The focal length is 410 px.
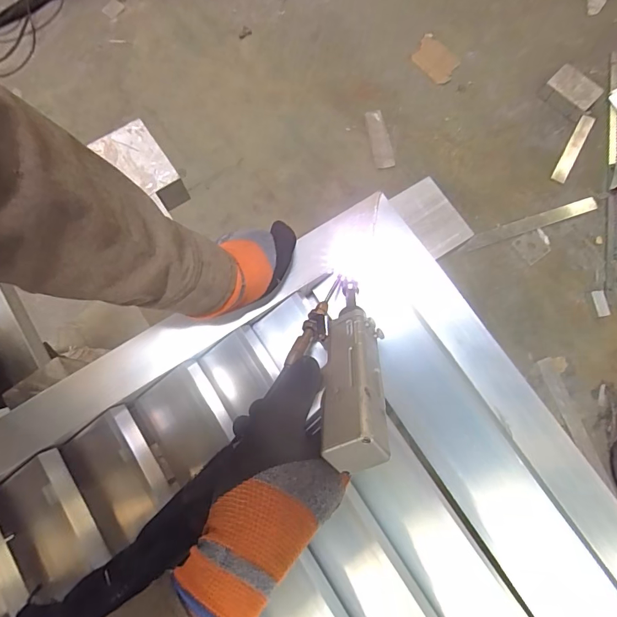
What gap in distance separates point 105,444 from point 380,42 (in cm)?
160.0

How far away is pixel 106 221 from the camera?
274 mm

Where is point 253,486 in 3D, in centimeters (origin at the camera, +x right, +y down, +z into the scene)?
(-3.4, 11.1, 25.6)

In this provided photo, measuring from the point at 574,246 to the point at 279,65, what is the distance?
1208mm

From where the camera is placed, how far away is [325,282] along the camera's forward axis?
0.48 metres

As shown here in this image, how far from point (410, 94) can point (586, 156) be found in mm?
637

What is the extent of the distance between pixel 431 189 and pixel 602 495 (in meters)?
0.39

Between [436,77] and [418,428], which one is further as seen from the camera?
[436,77]

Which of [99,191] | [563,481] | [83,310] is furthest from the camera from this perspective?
[83,310]

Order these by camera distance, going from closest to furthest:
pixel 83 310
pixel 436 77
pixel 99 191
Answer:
pixel 99 191
pixel 83 310
pixel 436 77

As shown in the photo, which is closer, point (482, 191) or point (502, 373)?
point (502, 373)

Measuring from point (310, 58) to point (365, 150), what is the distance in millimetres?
427

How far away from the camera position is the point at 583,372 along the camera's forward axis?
4.076 feet

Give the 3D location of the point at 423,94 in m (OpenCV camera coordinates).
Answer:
(0.407, -0.754, 1.441)

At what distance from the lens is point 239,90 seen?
4.899ft

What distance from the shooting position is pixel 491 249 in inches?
52.41

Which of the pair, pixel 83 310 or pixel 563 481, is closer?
pixel 563 481

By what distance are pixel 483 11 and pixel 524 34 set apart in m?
0.17

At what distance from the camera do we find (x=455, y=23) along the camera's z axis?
1.48 m

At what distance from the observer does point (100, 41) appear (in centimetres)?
148.8

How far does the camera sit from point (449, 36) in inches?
58.02

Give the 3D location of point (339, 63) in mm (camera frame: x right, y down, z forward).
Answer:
(111, -892, 1486)

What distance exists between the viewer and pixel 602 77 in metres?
1.48
